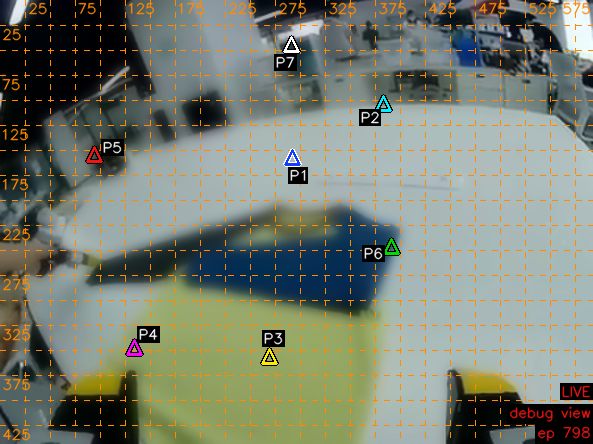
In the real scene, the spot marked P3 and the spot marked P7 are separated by 8.4 ft, point to point.
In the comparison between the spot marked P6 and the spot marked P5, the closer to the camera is the spot marked P6.
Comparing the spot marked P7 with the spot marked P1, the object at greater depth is the spot marked P7.
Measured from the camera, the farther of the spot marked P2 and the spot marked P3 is the spot marked P2.
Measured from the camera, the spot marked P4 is 1.1 ft away.
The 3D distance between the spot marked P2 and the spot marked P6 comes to 9.2 ft.
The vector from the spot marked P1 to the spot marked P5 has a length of 21.7 ft.
